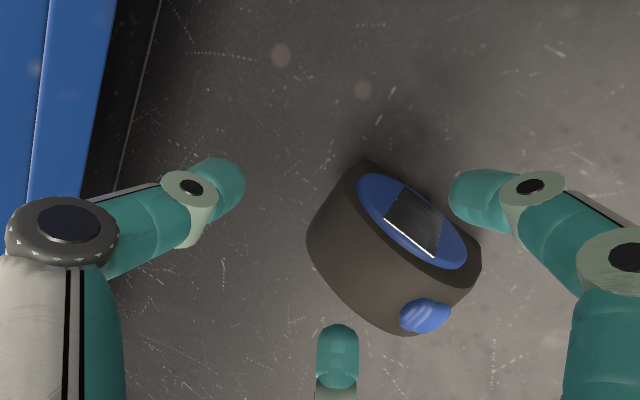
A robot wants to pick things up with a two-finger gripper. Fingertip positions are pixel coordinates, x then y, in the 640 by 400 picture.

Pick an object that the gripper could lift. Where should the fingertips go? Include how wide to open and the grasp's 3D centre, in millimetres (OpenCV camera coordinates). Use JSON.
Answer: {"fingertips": [[358, 317], [446, 167]], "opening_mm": 81, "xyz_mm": [33, 21, 151]}

